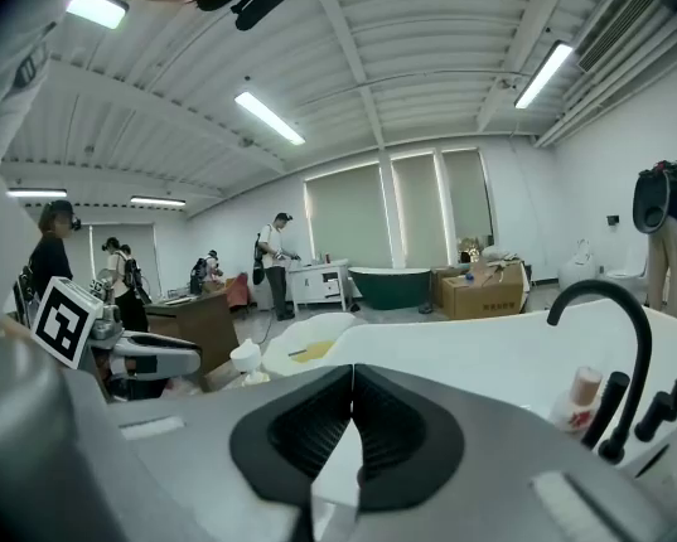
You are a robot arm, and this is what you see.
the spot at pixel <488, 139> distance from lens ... 2.49 meters
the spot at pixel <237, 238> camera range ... 4.27 meters
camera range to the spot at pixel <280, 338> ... 1.67 meters
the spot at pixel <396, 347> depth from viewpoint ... 0.78 meters
